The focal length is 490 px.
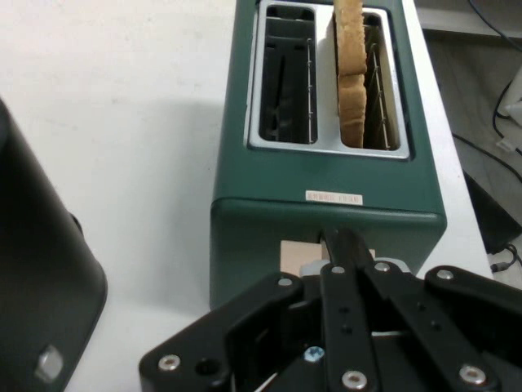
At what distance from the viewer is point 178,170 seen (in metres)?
0.438

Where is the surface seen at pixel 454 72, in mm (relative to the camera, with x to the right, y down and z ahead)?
(621, -394, 1602)

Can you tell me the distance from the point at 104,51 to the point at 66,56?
0.129 ft

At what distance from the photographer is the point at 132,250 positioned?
38.7cm

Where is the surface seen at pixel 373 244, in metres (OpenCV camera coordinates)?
(0.056, 0.025, 0.246)

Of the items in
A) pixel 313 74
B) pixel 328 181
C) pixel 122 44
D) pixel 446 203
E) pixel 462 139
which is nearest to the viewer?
pixel 328 181

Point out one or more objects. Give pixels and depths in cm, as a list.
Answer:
- toaster (277, 180): 24.0 cm
- tan lever (295, 256): 23.3 cm

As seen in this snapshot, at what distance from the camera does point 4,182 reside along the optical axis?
0.219 m

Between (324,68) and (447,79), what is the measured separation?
4.713ft

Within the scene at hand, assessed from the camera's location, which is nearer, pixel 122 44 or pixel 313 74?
pixel 313 74

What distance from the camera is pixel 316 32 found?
311 millimetres

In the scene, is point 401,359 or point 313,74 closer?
point 401,359

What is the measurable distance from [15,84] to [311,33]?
326mm

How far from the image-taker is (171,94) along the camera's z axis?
1.634 feet

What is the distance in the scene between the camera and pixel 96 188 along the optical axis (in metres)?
0.421

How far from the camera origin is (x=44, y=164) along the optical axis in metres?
0.435

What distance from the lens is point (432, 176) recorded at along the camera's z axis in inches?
9.84

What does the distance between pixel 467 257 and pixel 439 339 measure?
0.318m
